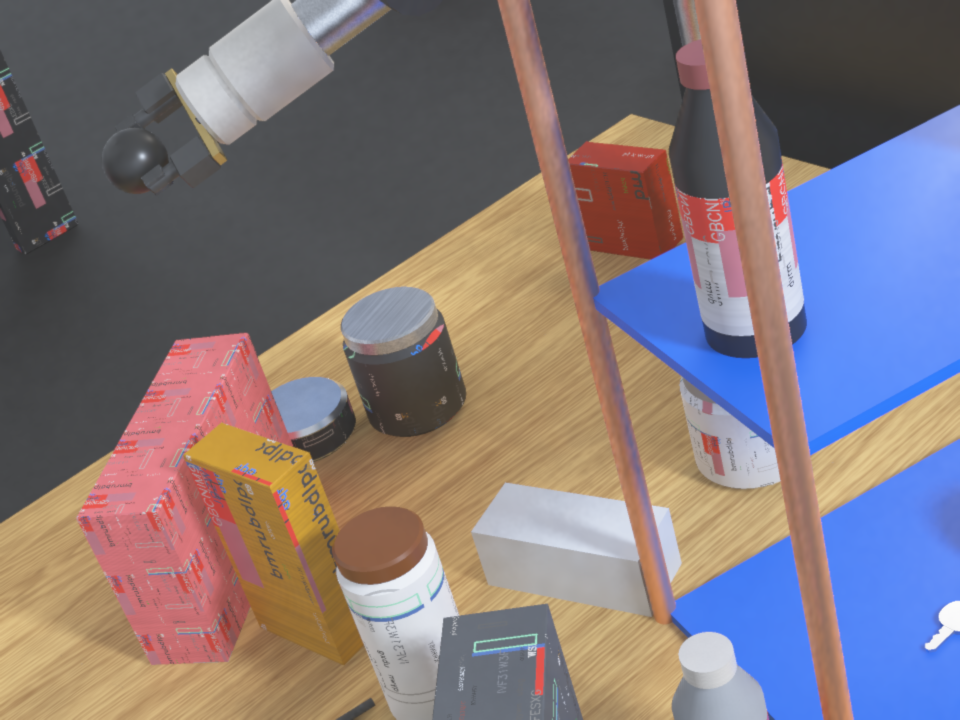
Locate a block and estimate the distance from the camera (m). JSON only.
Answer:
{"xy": [568, 547], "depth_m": 1.085}

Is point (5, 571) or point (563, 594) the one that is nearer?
point (563, 594)

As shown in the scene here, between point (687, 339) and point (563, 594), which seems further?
point (563, 594)

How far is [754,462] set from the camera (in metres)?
1.145

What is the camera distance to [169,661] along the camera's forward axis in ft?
3.819

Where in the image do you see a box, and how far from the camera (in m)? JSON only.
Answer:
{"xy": [626, 199], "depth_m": 1.428}

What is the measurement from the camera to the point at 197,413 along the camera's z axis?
1158 millimetres

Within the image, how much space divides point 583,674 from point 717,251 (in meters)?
0.368

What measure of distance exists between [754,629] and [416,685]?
0.225 m

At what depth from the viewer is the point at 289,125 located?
343.4 cm

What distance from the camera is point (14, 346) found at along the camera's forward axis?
2930 mm

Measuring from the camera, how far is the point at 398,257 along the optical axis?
9.348ft

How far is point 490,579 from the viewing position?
114.7 centimetres

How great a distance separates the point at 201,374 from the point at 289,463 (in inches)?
7.43

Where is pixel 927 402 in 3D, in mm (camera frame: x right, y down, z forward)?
(338, 32, 1198)

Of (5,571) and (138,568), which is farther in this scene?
(5,571)

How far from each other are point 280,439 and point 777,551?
0.414 m

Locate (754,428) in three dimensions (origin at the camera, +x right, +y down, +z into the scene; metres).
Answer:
(0.139, 0.035, 0.802)

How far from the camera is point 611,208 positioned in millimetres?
1445
